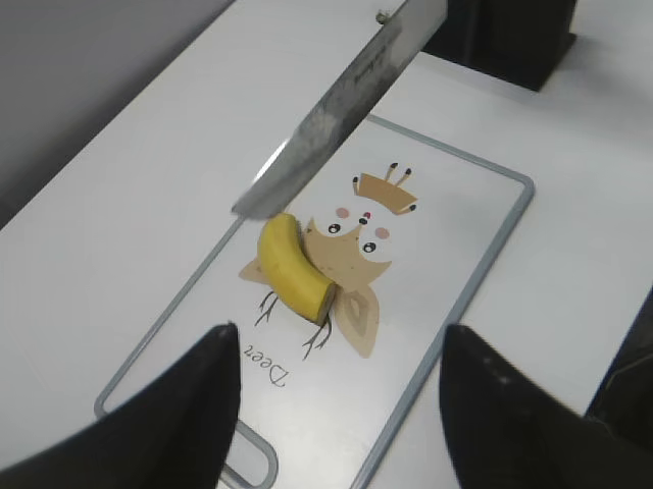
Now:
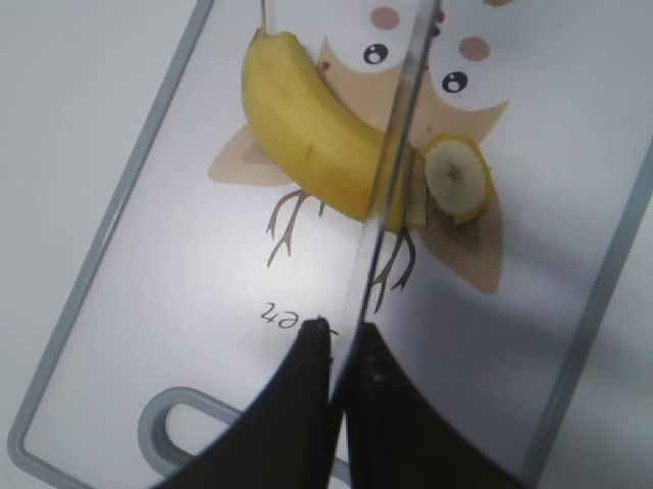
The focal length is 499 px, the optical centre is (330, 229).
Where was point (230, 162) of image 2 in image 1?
[251, 270]
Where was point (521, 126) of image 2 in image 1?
[397, 274]
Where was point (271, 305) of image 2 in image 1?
[251, 346]
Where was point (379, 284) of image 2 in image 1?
[308, 344]
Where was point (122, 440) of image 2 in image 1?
hidden
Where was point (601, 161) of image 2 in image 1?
[435, 297]
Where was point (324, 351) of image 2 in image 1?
on the gripper
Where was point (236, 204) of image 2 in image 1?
[248, 291]
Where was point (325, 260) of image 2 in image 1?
[285, 326]
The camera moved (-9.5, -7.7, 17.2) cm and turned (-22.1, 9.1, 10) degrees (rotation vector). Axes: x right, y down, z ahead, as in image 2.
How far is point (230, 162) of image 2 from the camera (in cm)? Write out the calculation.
Same point in image 1: (251, 270)
Lens distortion: small
Corrected for the turn = (251, 270) rotated by (22.1, -9.1, -10) degrees = (153, 93)
Shift in x = 153 - 230 = -77 px
Pixels from centre = 153 - 330 = -177 px
Depth = (focal length * move right - pixels from centre * move ahead) / shift = (499 * (-9.5) - (-177) * 17.2) / (-77) = (-4740.5 - (-3044.4)) / (-77) = -1696.1 / (-77) = 22.0 cm
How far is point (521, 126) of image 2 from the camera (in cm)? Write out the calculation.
Same point in image 1: (397, 274)
Lens distortion: small
Corrected for the turn = (397, 274) rotated by (22.1, -9.1, -10) degrees = (308, 72)
Shift in x = 308 - 521 = -213 px
Pixels from centre = 308 - 330 = -22 px
Depth = (focal length * move right - pixels from centre * move ahead) / shift = (499 * (-9.5) - (-22) * 17.2) / (-213) = (-4740.5 - (-378.4)) / (-213) = -4362.1 / (-213) = 20.5 cm
